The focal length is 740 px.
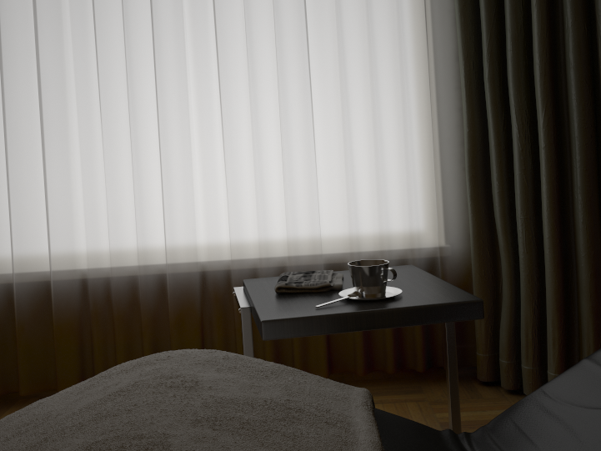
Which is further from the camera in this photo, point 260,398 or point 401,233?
point 401,233

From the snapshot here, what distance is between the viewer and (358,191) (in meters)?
2.68

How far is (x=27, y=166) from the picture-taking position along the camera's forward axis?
2.67 metres

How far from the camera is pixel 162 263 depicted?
8.95 ft

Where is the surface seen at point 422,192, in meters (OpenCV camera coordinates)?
(0.44, -0.12, 2.70)

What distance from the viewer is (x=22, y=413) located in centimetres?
138

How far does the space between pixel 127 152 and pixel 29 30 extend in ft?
1.90

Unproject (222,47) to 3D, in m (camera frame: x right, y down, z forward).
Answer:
(-0.28, -0.64, 2.61)

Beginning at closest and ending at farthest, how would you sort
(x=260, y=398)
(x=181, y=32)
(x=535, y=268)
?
(x=260, y=398) → (x=535, y=268) → (x=181, y=32)

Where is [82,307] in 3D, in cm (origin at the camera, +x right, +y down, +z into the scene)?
(-81, 30, 275)

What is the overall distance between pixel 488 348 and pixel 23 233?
1.72 meters

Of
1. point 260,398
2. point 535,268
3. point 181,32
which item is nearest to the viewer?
point 260,398

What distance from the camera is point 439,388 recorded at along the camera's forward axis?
267 cm

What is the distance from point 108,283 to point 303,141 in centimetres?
89

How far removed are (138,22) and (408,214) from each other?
3.94 feet

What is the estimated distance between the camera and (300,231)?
106 inches

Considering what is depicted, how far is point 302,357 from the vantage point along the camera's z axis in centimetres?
272

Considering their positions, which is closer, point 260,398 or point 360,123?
point 260,398

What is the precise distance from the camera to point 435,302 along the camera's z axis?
167 centimetres

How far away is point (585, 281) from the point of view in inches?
90.3

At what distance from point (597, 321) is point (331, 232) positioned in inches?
36.7

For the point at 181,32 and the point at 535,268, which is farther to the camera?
the point at 181,32

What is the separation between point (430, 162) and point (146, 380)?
66.3 inches
